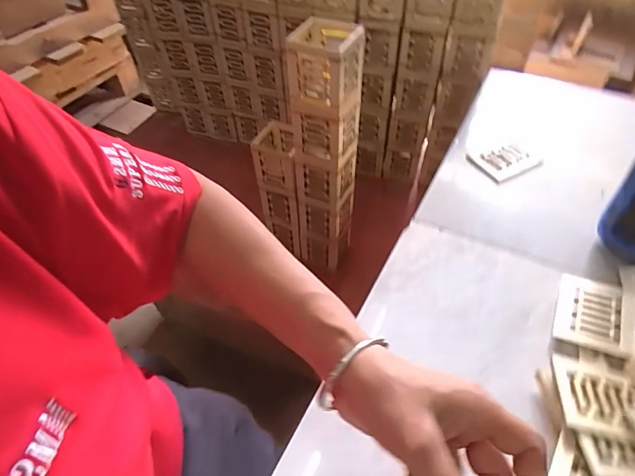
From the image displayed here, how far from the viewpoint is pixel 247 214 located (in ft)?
1.07

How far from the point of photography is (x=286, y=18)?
2.394 feet

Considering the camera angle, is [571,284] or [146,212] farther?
[571,284]

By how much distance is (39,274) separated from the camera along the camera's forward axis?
0.20 metres

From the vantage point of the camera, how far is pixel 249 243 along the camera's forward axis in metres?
0.31

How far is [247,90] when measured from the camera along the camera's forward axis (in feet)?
2.91

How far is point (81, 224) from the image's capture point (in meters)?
0.23

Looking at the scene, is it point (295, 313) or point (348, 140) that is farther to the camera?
point (348, 140)

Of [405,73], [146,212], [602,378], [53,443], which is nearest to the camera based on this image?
[53,443]

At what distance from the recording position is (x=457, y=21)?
0.64 metres

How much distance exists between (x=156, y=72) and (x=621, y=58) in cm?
157.4

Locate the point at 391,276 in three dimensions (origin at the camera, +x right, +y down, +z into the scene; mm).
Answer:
(82, 43, 463)

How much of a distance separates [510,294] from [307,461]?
0.877 feet

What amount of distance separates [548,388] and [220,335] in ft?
2.94

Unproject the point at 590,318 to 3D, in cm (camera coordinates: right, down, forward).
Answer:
(27.0, 7.9, 40.8)

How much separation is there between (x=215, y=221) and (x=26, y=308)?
142 mm

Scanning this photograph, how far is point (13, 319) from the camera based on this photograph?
0.629 ft

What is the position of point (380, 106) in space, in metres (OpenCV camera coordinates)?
(0.121, -0.249, 0.797)

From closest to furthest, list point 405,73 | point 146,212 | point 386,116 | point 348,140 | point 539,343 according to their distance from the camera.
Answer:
point 146,212, point 539,343, point 348,140, point 405,73, point 386,116

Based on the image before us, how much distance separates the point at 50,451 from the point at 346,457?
0.22 meters

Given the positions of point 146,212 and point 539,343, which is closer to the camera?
point 146,212

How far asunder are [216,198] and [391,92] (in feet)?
1.79

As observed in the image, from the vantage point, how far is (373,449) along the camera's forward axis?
1.113 ft
